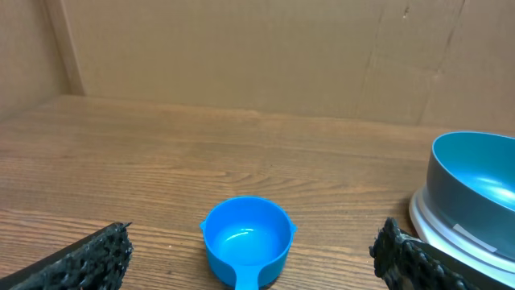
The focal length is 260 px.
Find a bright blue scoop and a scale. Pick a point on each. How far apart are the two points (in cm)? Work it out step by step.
Bright blue scoop: at (247, 226), depth ≈ 29.8 cm
Scale: at (447, 238), depth ≈ 27.3 cm
Gap in the image plane ≈ 21.3 cm
Depth gap = 29.8 - 27.3 = 2.5 cm
Total distance = √(gap in the image plane² + depth gap²) = √(21.3² + 2.5²) = 21.4 cm
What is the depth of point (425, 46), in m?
0.521
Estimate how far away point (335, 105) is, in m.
0.601
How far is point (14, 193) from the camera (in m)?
0.342
